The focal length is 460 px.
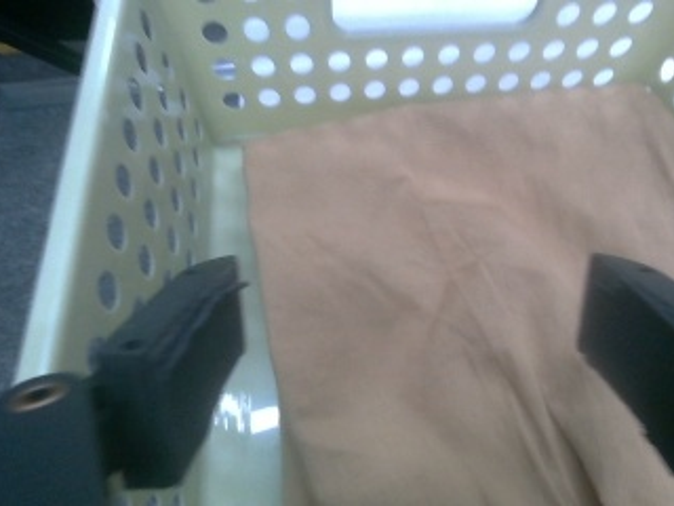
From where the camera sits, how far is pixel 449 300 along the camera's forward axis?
149 millimetres

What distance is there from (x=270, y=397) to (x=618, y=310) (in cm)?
11.3

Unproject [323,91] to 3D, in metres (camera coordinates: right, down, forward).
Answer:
(-0.005, -0.068, 0.194)

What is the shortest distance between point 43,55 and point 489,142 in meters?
1.177

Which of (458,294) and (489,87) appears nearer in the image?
(458,294)

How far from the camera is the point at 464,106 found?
0.196 meters

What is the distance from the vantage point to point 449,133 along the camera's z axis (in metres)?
0.188

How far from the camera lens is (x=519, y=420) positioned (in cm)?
12.9

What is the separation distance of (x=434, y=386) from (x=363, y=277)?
0.043 m

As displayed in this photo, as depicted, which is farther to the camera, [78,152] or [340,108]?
[340,108]

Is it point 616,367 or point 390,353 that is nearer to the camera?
point 616,367

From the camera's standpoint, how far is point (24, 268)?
972 mm

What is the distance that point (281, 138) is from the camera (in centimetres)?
18.2

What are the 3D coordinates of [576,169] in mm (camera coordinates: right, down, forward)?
(94, -33, 173)

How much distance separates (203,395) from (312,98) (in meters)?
0.149

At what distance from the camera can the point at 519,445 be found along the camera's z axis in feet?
0.415

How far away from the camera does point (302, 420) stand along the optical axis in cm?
13.2

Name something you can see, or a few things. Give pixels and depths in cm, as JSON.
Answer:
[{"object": "cloth", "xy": [468, 296], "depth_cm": 15.0}, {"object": "basket", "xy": [133, 159], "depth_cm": 12.6}]
